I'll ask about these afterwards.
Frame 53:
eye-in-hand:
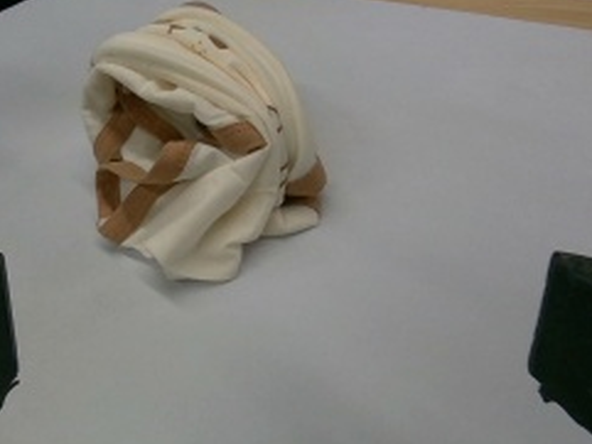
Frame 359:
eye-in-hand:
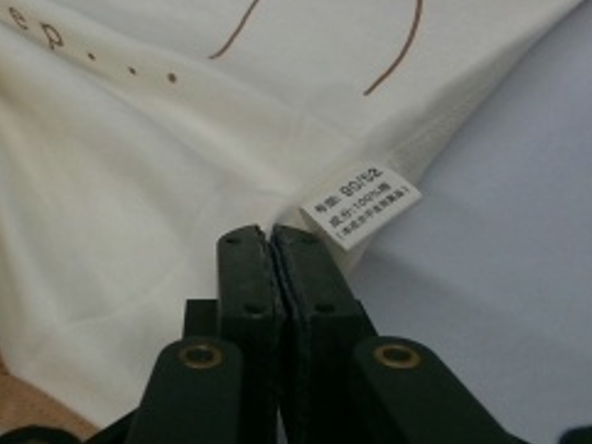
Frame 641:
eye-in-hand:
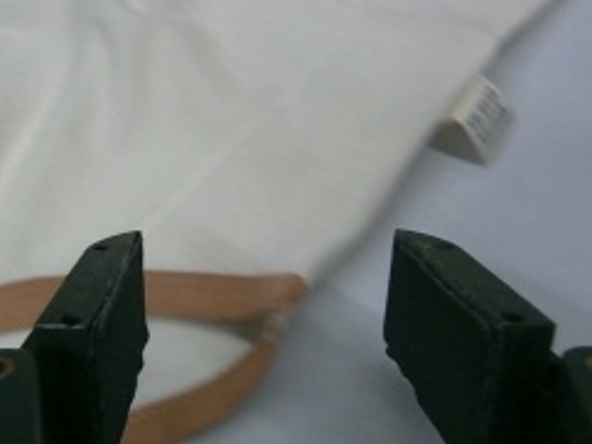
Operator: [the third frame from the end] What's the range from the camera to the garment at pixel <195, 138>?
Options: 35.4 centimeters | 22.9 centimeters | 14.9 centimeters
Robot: 22.9 centimeters
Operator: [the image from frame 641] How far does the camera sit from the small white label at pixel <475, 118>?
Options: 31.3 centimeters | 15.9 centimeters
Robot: 15.9 centimeters
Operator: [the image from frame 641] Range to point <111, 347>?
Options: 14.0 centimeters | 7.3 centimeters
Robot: 7.3 centimeters
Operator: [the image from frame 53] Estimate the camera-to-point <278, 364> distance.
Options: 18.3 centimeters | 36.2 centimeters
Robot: 18.3 centimeters
